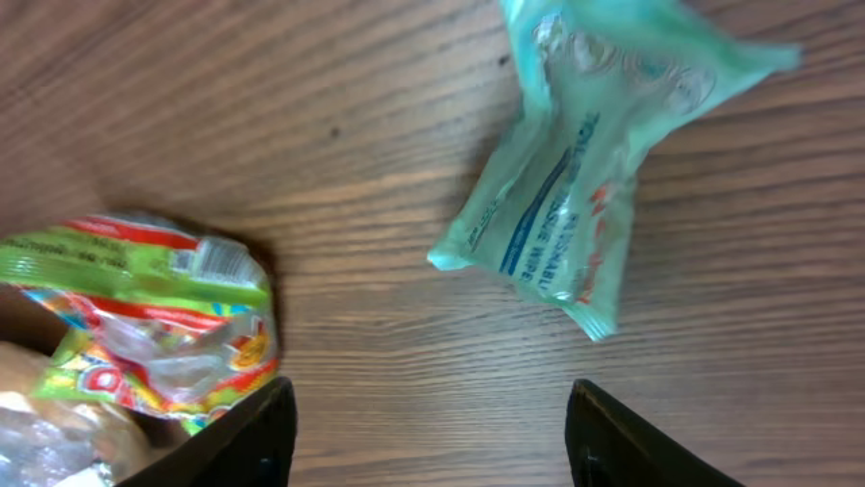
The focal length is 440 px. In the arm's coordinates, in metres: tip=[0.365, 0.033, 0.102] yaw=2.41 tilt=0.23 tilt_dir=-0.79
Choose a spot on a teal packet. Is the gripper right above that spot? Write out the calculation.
Teal packet: pixel (629, 66)
Where the gripper would land: (485, 222)
Error right in the picture ≈ 0.042 m
Error up in the picture ≈ 0.065 m
Picture right, in the arm's axes = (cos(yaw), sin(yaw)) = (cos(2.41), sin(2.41)) = (-0.744, 0.668)
Picture up, in the arm's axes = (-sin(yaw), cos(yaw)) = (-0.668, -0.744)
Move = error right · picture right + error up · picture up = 0.042 · (-0.744, 0.668) + 0.065 · (-0.668, -0.744) = (-0.075, -0.020) m
Goal = tip + move = (0.365, 0.033) + (-0.075, -0.020) = (0.290, 0.013) m
Length of the move = √((-0.075)² + (-0.020)²) = 0.078 m
Lined up (within 0.02 m)? 0.078 ≥ 0.02, so no
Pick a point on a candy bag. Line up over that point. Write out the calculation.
Candy bag: pixel (157, 290)
Where the gripper would land: (485, 222)
Error right in the picture ≈ -0.154 m
Error up in the picture ≈ -0.038 m
Picture right, in the arm's axes = (cos(yaw), sin(yaw)) = (cos(2.41), sin(2.41)) = (-0.744, 0.668)
Picture up, in the arm's axes = (-sin(yaw), cos(yaw)) = (-0.668, -0.744)
Move = error right · picture right + error up · picture up = -0.154 · (-0.744, 0.668) + (-0.038) · (-0.668, -0.744) = (0.140, -0.075) m
Goal = tip + move = (0.365, 0.033) + (0.140, -0.075) = (0.505, -0.042) m
Length of the move = √(0.140² + (-0.075)²) = 0.159 m
Already lined up (within 0.02 m)? 0.159 ≥ 0.02, so no
